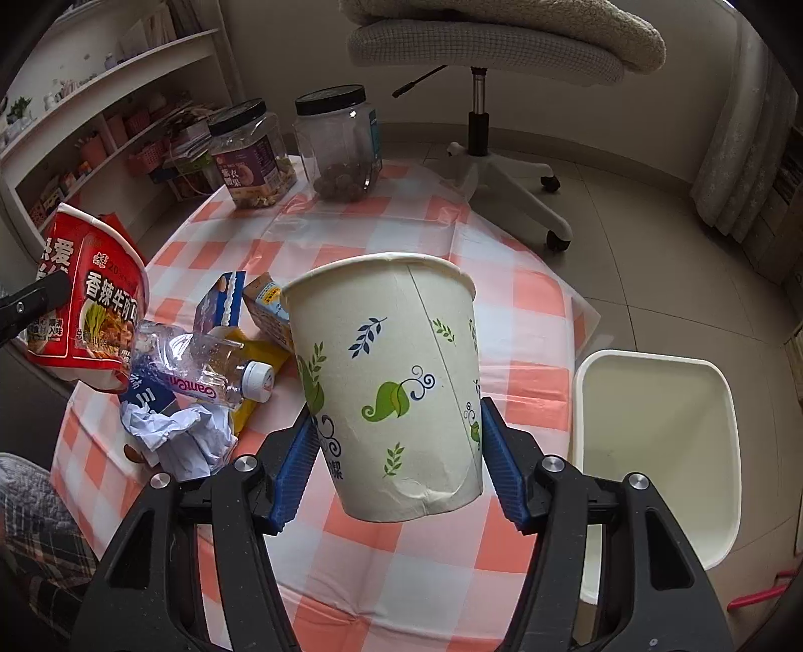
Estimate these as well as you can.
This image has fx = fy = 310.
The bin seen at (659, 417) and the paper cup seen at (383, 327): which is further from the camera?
bin
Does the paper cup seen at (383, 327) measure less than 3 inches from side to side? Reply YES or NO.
YES
